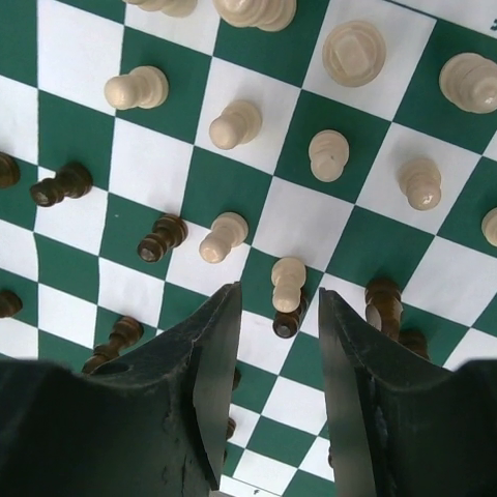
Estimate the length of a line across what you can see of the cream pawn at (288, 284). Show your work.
True span ≈ 1.4 cm
Opposite edges: (272, 284), (303, 284)
Span in pixels = 303 − 272 = 31 px
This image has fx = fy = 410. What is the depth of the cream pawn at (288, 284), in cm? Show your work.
Depth = focal length × true span ÷ span in pixels = 410 × 1.4 ÷ 31 = 18.5 cm
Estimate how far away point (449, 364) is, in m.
0.202
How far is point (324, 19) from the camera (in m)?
0.143
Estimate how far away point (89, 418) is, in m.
0.042
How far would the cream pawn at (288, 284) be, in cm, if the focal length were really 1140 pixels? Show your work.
Depth = focal length × true span ÷ span in pixels = 1140 × 1.4 ÷ 31 = 51.5 cm
